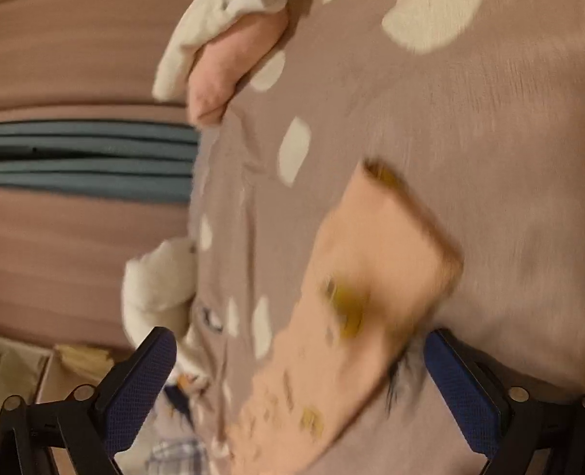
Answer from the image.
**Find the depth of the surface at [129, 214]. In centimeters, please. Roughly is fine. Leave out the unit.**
124

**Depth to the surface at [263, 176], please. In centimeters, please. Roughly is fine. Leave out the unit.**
35

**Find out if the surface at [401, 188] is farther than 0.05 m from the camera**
yes

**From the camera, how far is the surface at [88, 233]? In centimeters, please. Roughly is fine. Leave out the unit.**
121

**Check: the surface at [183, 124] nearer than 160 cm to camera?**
yes

